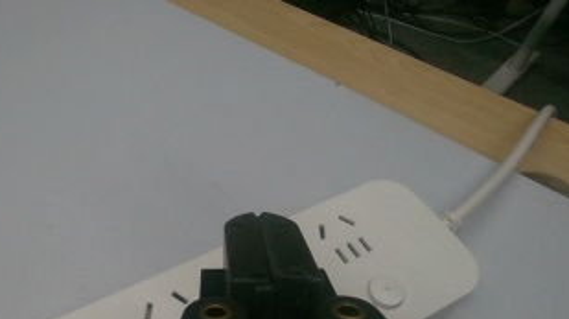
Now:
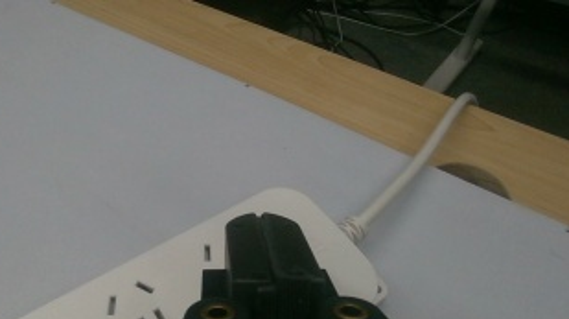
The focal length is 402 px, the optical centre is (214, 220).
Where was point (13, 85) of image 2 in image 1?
[118, 69]
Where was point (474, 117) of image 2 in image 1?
[554, 129]
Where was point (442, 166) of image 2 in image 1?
[525, 174]
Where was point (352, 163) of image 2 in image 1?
[439, 164]
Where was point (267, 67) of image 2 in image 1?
[350, 68]
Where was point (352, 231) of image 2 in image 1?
[449, 225]
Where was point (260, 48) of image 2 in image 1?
[343, 49]
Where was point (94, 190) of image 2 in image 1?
[200, 170]
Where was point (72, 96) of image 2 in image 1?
[173, 83]
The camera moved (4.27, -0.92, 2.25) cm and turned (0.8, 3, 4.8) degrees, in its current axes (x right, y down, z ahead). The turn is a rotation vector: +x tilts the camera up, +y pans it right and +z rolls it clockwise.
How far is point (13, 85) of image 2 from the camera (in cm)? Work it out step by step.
Same point in image 1: (118, 69)
Lens distortion: small
With the camera's turn undone = (118, 69) rotated by (-0.8, -3, -4.8) degrees = (84, 83)
Shift in x = 84 - 13 = 71 px
Pixels from centre = 84 - 214 = -130 px
Depth = (focal length × move right - pixels from centre × move ahead) / shift = (402 × 4.27 - (-130) × 2.25) / 71 = (1716.54 - (-292.5)) / 71 = 2009.04 / 71 = 28.3 cm
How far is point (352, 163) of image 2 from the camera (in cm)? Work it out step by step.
Same point in image 1: (439, 164)
Lens distortion: small
With the camera's turn undone = (439, 164) rotated by (-0.8, -3, -4.8) degrees = (407, 154)
Shift in x = 407 - 352 = 55 px
Pixels from centre = 407 - 214 = 193 px
Depth = (focal length × move right - pixels from centre × move ahead) / shift = (402 × 4.27 - 193 × 2.25) / 55 = (1716.54 - 434.25) / 55 = 1282.29 / 55 = 23.3 cm
